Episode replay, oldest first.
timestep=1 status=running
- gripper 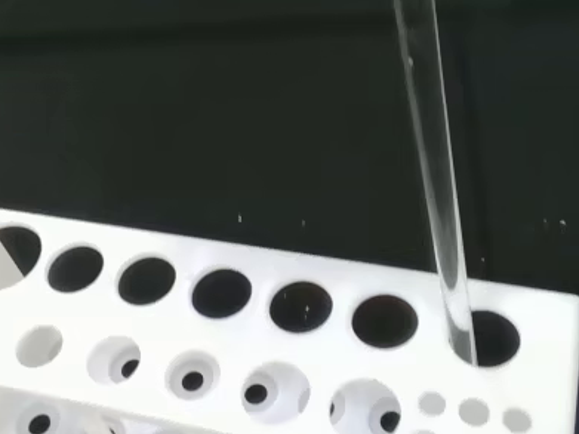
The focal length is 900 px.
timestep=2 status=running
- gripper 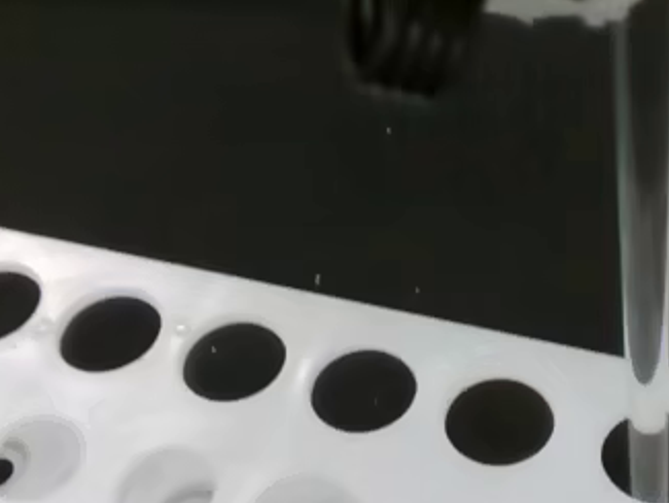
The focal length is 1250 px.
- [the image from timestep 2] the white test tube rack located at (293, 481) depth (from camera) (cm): 24.1
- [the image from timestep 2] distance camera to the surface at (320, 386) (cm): 25.9
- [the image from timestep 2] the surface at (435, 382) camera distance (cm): 25.0
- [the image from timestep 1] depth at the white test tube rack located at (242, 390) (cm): 29.3
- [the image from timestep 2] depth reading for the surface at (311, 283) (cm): 38.5
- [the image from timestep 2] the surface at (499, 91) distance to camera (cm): 43.0
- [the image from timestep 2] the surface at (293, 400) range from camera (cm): 25.1
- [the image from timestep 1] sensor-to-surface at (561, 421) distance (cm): 27.5
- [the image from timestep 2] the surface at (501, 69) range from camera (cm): 43.8
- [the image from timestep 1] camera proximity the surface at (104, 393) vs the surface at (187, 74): surface at (104, 393)
